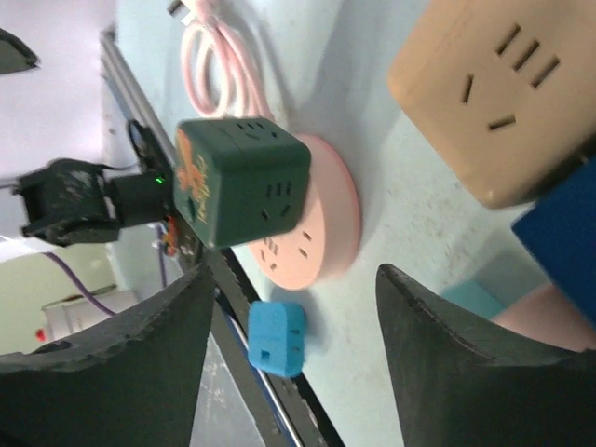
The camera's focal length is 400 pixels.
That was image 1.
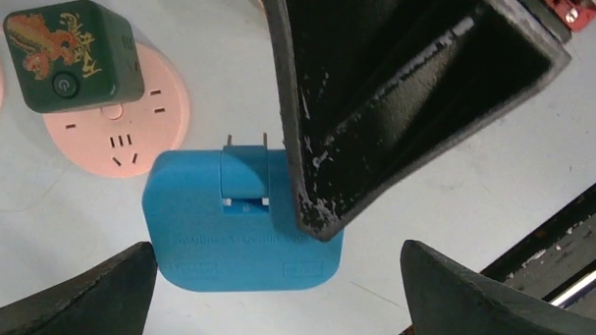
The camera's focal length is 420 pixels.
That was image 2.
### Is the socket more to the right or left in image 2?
Left

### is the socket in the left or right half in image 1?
Right

